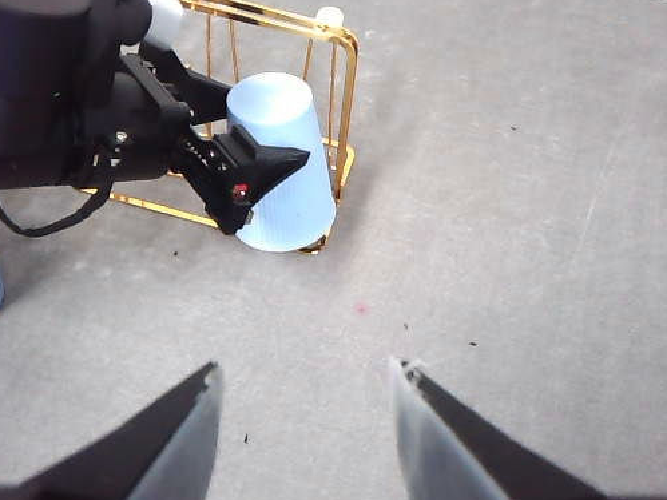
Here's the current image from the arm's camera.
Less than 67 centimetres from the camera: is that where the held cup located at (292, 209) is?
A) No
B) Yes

B

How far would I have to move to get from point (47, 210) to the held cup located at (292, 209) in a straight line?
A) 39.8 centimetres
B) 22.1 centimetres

B

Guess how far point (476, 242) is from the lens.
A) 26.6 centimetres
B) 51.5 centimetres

B

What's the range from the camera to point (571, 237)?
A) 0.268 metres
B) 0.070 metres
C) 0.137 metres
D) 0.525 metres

D

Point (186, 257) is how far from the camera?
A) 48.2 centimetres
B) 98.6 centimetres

A

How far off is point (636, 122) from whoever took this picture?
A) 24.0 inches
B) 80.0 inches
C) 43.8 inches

A

